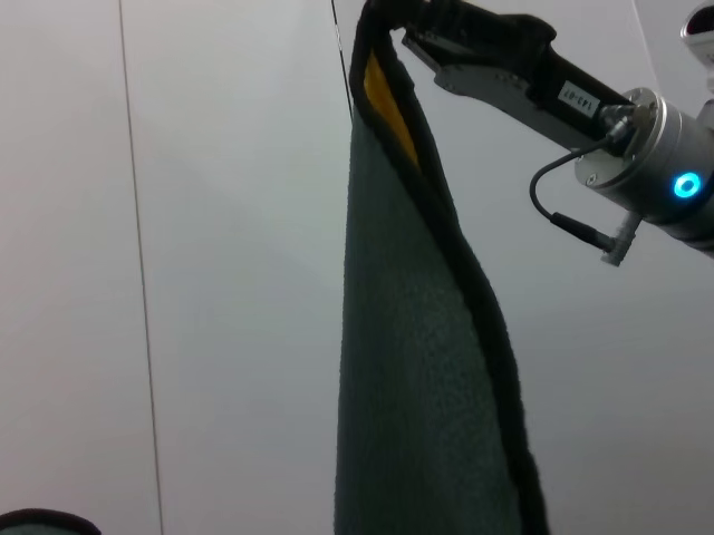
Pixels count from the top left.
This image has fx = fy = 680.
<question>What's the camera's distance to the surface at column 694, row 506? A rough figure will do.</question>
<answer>It's 71 centimetres away.</answer>
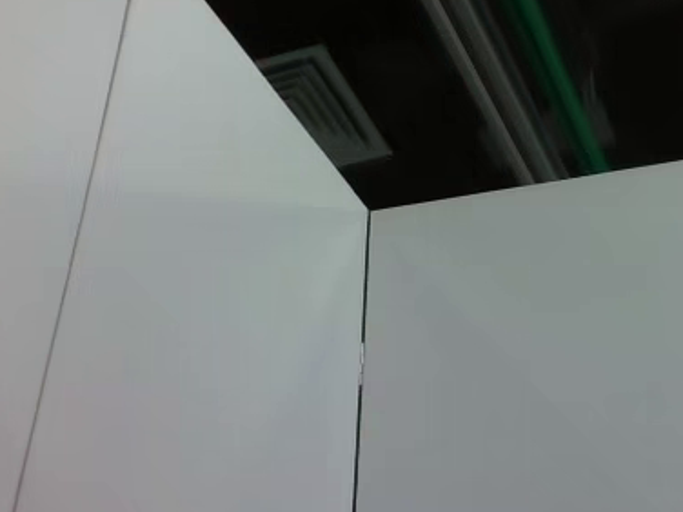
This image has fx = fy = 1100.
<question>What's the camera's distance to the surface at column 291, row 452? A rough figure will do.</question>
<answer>It's 89 centimetres away.</answer>
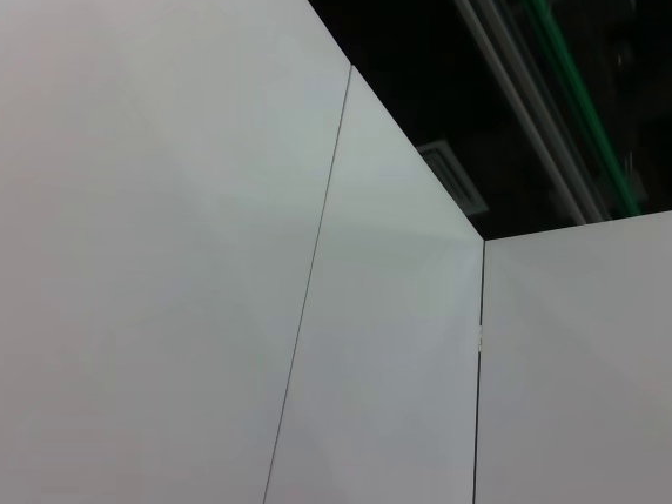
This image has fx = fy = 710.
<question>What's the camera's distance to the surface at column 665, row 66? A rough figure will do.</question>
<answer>It's 319 centimetres away.</answer>
